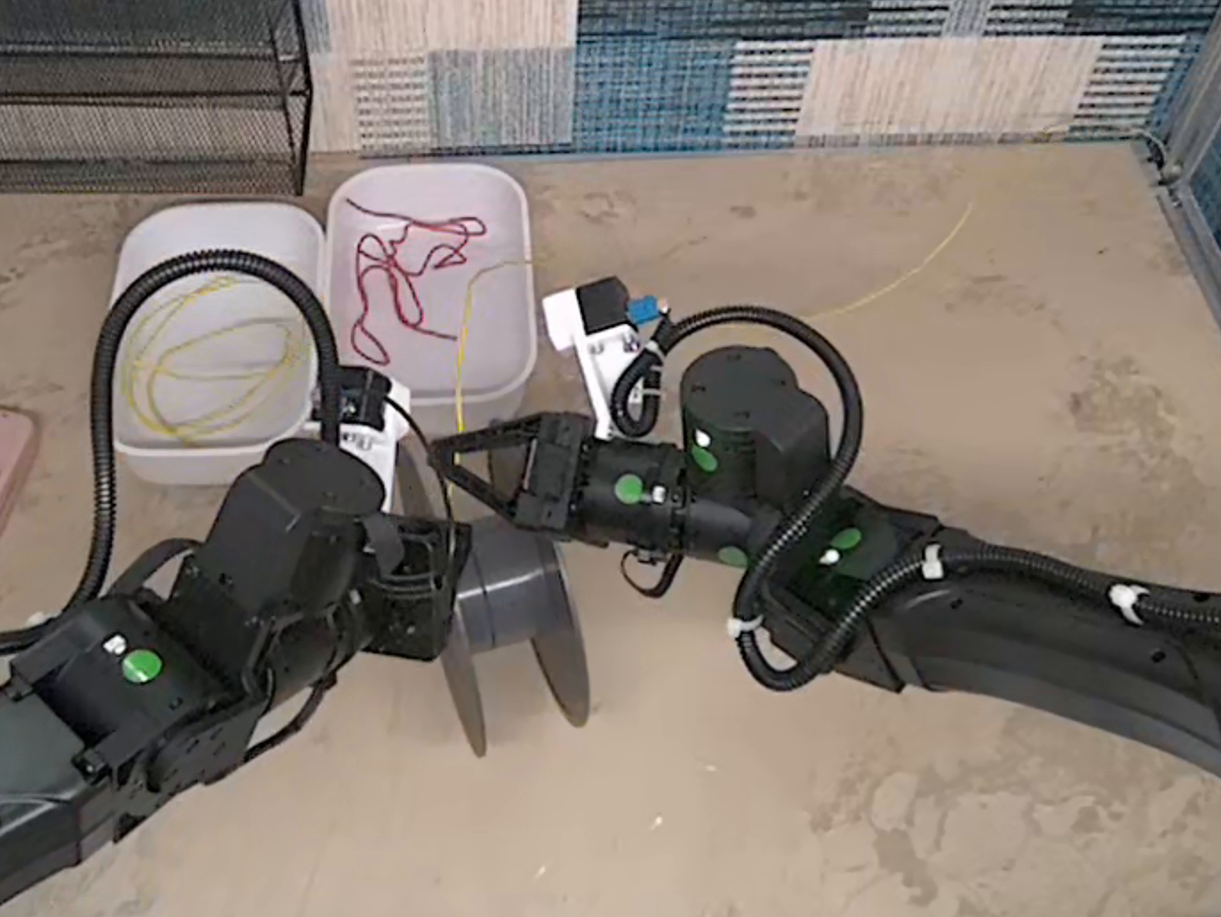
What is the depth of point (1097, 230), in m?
1.192
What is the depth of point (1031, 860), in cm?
84.3
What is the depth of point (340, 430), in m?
0.671
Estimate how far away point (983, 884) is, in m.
0.832
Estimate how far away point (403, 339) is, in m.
1.101
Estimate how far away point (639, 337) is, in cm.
76.2
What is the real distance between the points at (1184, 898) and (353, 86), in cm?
86.8
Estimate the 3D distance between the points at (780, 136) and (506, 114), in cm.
26.5
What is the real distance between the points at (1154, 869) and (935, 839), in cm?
13.4
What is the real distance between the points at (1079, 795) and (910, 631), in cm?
36.4
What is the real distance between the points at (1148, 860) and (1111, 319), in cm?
45.2
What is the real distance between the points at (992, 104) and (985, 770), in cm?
63.1
